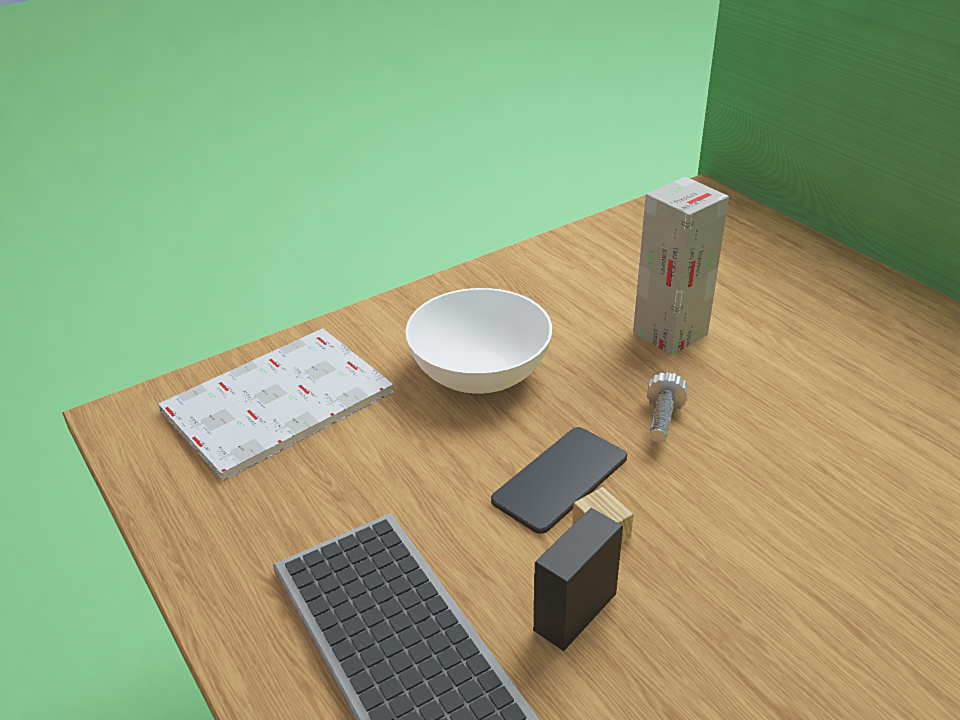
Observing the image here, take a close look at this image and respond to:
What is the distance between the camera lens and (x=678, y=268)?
112.8 cm

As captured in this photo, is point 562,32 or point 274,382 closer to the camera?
point 274,382

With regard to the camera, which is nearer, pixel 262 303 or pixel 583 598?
pixel 583 598

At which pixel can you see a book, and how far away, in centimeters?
[274, 402], 112.5 centimeters

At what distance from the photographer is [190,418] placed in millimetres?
1105

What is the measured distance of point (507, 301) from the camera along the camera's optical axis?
3.980ft

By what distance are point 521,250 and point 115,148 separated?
2.308 metres

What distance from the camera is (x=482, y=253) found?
103.16 inches

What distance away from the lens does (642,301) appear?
1.205m

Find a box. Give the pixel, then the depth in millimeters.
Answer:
[679,263], 1123 millimeters

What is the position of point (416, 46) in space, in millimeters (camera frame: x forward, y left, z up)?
(3982, 269, 1326)

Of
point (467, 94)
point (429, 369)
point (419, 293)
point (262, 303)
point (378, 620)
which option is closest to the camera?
point (378, 620)

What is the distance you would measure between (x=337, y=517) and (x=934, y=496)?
63.2 centimetres

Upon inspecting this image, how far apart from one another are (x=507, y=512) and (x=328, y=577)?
0.649 ft

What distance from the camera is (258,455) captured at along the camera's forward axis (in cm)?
105.8

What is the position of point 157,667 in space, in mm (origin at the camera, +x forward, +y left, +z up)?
(1576, 540, -515)

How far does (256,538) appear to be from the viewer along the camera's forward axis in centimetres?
97.1

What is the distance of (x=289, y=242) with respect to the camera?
2693mm

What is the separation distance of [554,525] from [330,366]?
372mm
